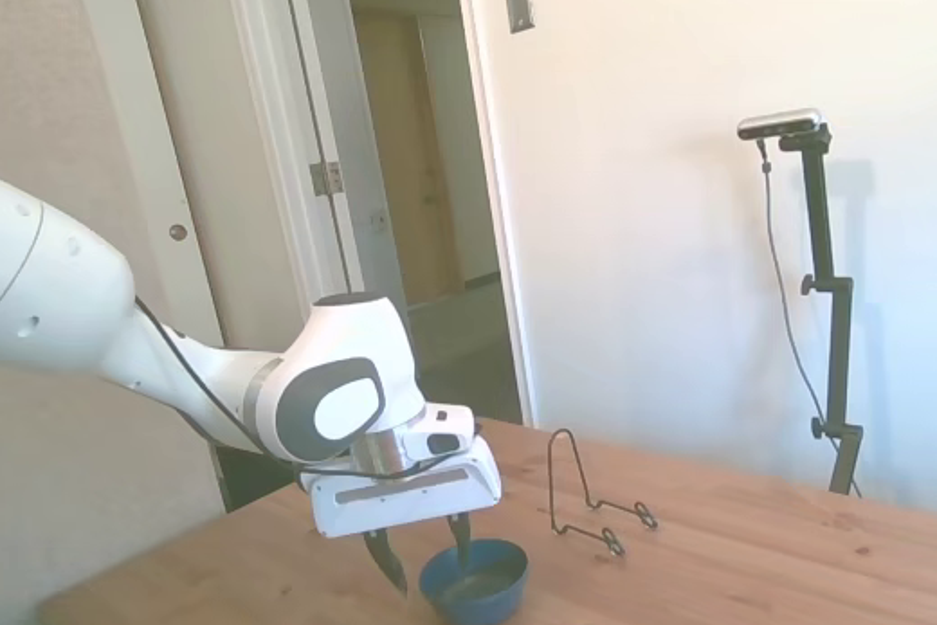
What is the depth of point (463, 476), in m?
0.744
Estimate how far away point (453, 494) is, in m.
0.750
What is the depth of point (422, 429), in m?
0.710
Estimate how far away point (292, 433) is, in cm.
59.9
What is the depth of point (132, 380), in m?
0.599
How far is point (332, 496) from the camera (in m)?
0.742
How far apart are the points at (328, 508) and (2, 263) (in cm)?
40.9
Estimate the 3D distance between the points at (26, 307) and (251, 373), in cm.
21.5
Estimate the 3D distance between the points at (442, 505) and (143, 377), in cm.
31.0
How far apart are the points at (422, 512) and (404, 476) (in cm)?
5.4
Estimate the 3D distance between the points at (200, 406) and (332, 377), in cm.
13.8
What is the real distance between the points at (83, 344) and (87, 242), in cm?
6.7
